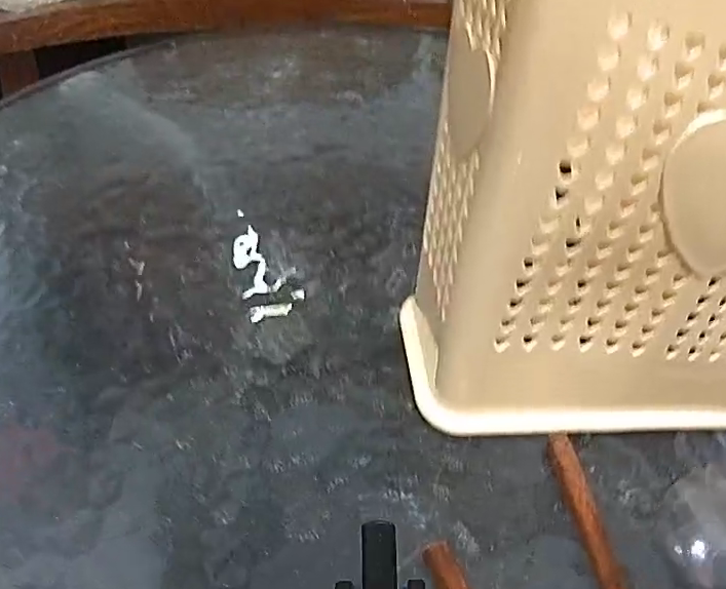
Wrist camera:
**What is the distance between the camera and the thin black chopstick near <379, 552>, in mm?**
120 mm.

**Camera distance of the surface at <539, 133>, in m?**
0.13 m.

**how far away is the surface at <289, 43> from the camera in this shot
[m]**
0.47 m.

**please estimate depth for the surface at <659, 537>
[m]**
0.17 m.

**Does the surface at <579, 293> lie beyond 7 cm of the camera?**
Yes.

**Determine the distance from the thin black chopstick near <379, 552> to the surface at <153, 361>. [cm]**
12 cm.

